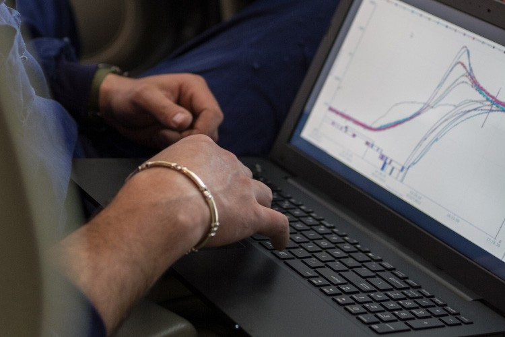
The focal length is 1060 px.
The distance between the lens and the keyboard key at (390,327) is 74.3 cm.
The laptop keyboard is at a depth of 81.1 cm.
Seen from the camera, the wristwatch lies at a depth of 105.0 cm.
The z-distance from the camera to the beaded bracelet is 73.4 cm.
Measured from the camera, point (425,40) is 89.7 cm away.
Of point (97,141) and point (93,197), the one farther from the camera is point (97,141).
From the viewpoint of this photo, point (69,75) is 106.0 cm away.
